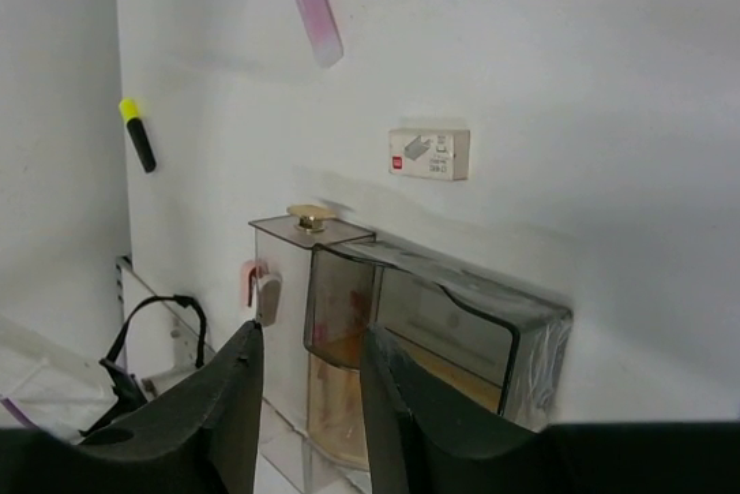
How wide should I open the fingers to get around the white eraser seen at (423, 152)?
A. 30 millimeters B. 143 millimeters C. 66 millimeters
A
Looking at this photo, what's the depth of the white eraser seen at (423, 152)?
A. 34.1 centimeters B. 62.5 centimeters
A
